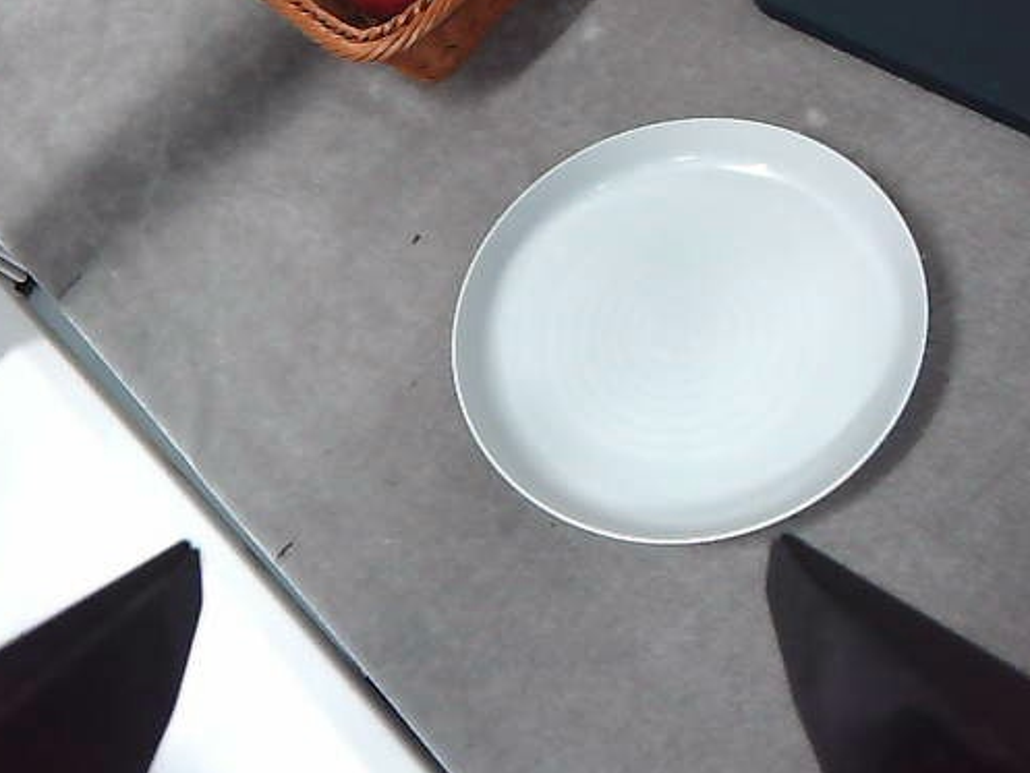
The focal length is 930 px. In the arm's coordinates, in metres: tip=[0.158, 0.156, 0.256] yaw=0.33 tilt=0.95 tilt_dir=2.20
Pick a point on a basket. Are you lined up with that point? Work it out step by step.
Basket: at (430, 17)
Where the gripper would land, going straight down: (747, 759)
Gap right in the image ≈ -0.090 m
Gap up in the image ≈ 0.306 m
Image right, in the arm's axes = (cos(yaw), sin(yaw)) = (cos(0.33), sin(0.33)) = (0.946, 0.324)
Image up, in the arm's axes = (-sin(yaw), cos(yaw)) = (-0.324, 0.946)
Move = gap right × image right + gap up × image up = -0.090 × (0.946, 0.324) + 0.306 × (-0.324, 0.946) = (-0.184, 0.260) m
Goal = tip + move = (0.158, 0.156) + (-0.184, 0.260) = (-0.026, 0.416) m
Length of the move = √((-0.184)² + 0.260²) = 0.319 m
Lined up (within 0.02 m)? 0.319 ≥ 0.02, so no
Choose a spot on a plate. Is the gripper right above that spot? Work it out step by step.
Plate: at (691, 326)
Where the gripper would land, going straight down: (747, 759)
Gap right in the image ≈ 0.001 m
Gap up in the image ≈ 0.160 m
Image right, in the arm's axes = (cos(yaw), sin(yaw)) = (cos(0.33), sin(0.33)) = (0.946, 0.324)
Image up, in the arm's axes = (-sin(yaw), cos(yaw)) = (-0.324, 0.946)
Move = gap right × image right + gap up × image up = 0.001 × (0.946, 0.324) + 0.160 × (-0.324, 0.946) = (-0.051, 0.152) m
Goal = tip + move = (0.158, 0.156) + (-0.051, 0.152) = (0.107, 0.308) m
Length of the move = √((-0.051)² + 0.152²) = 0.160 m
Lined up (within 0.02 m)? 0.160 ≥ 0.02, so no
